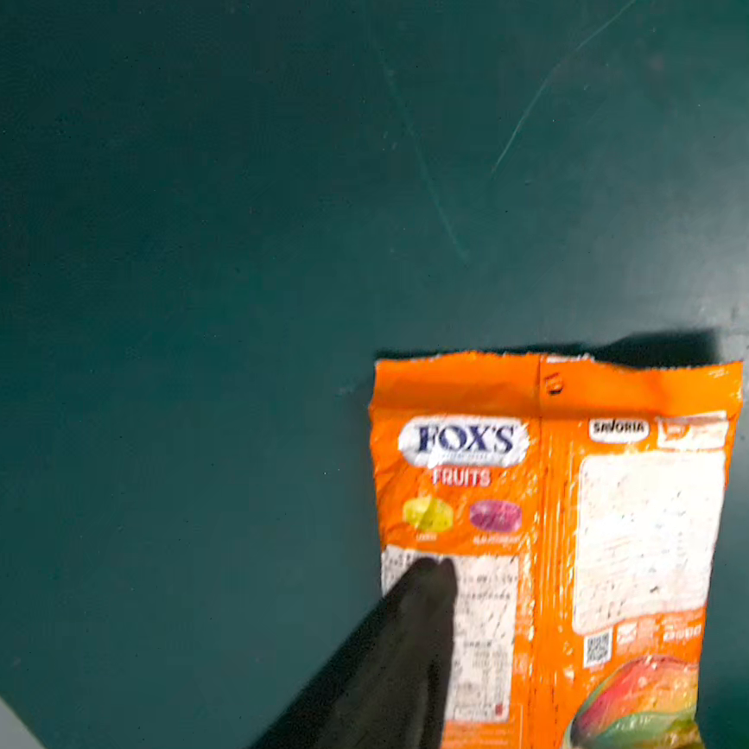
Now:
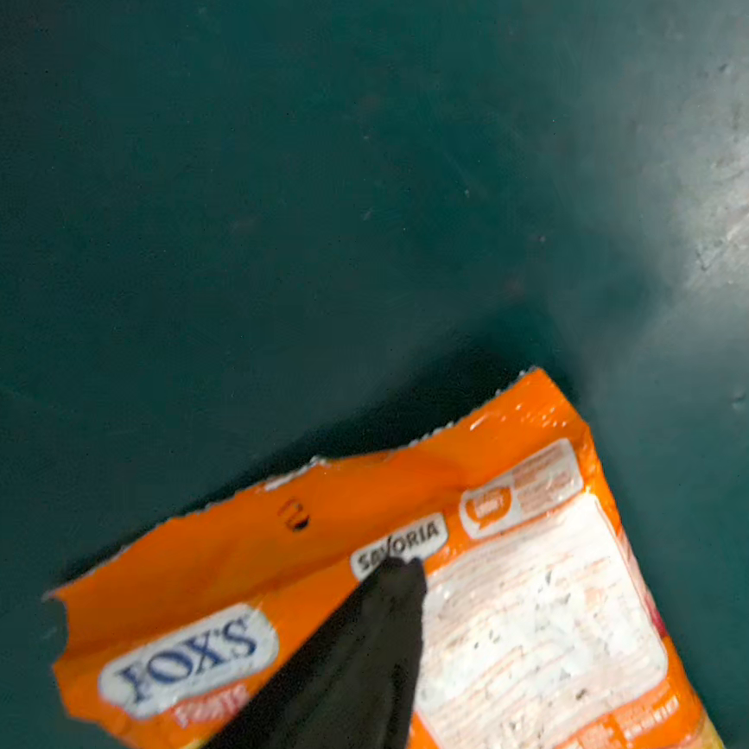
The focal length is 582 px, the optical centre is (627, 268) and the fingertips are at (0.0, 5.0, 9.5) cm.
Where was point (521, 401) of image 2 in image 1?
[722, 374]
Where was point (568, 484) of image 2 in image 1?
[718, 439]
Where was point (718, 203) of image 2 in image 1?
out of view
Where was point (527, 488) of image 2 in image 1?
[698, 430]
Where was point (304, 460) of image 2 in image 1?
[576, 354]
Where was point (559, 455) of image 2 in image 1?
[719, 420]
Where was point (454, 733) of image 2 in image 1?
[586, 569]
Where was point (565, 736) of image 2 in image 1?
[632, 615]
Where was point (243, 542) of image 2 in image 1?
[513, 386]
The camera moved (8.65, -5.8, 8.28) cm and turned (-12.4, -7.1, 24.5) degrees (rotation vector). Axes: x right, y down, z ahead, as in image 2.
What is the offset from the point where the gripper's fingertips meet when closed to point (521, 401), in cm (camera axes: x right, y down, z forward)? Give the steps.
Same point in image 1: (722, 374)
Lens distortion: small
Corrected for the turn = (722, 374) rotated by (12.4, 7.1, -24.5) degrees = (805, 186)
Parallax in x = 805 − 521 = 284 px
Pixels from centre = 805 − 627 = 178 px
Depth = (focal length × move right − pixels from centre × move ahead) ÷ parallax = (582 × 8.65 − 178 × 8.28) ÷ 284 = (5034.3 − 1473.84) ÷ 284 = 3560.46 ÷ 284 = 12.5 cm
Right of the camera ≈ -2.3 cm
Down from the camera ≈ 2.7 cm
Offset = (right, down, depth) − fingertips = (-2.3, 2.7, 12.5) − (0.0, 5.0, 9.5) = (-2.3, -2.3, 3.0) cm
Between the fingers? no
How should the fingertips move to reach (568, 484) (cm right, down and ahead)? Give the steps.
Same point in image 1: (718, 439)
Lens distortion: small
Corrected for the turn = (718, 439) rotated by (12.4, 7.1, -24.5) degrees = (825, 248)
Parallax in x = 825 − 568 = 257 px
Pixels from centre = 825 − 627 = 198 px
Depth = (focal length × move right − pixels from centre × move ahead) ÷ parallax = (582 × 8.65 − 198 × 8.28) ÷ 257 = (5034.3 − 1639.44) ÷ 257 = 3394.86 ÷ 257 = 13.2 cm
Right of the camera ≈ -1.3 cm
Down from the camera ≈ 4.6 cm
Offset = (right, down, depth) − fingertips = (-1.3, 4.6, 13.2) − (0.0, 5.0, 9.5) = (-1.3, -0.4, 3.7) cm
Between the fingers? no
